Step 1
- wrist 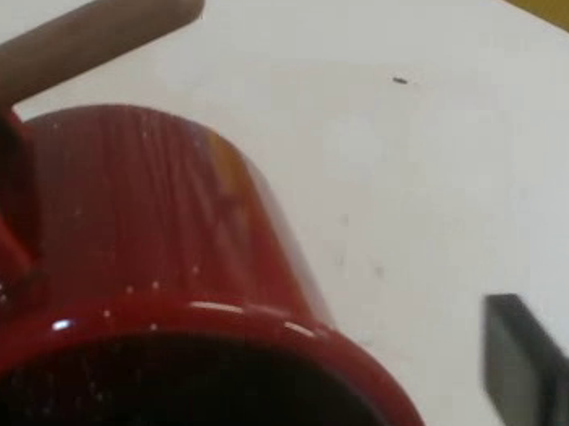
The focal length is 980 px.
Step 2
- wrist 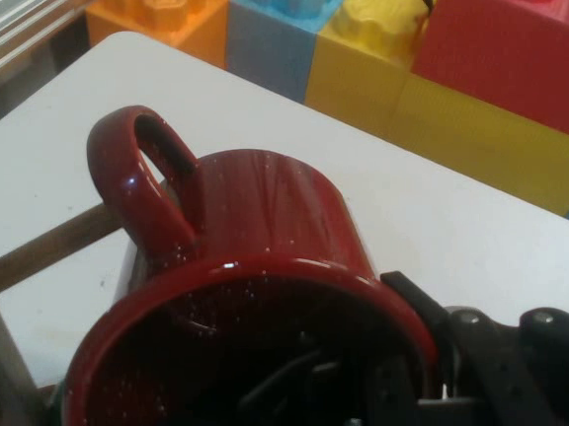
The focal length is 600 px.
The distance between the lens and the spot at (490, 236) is five hundred eighty-three millimetres.
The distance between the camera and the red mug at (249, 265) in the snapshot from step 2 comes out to one hundred eighteen millimetres.
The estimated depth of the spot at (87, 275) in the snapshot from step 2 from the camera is four hundred ninety-three millimetres.
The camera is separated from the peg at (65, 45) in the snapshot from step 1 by one hundred forty-six millimetres.
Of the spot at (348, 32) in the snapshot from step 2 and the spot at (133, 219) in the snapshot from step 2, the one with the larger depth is the spot at (348, 32) in the snapshot from step 2.
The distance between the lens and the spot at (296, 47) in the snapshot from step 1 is five hundred fifty-nine millimetres.
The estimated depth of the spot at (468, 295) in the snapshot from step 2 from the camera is five hundred thirty-seven millimetres.
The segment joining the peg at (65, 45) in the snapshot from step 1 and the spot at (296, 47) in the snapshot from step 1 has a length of four hundred twenty-one millimetres.
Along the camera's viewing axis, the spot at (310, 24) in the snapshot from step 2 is nine hundred sixty-three millimetres out.
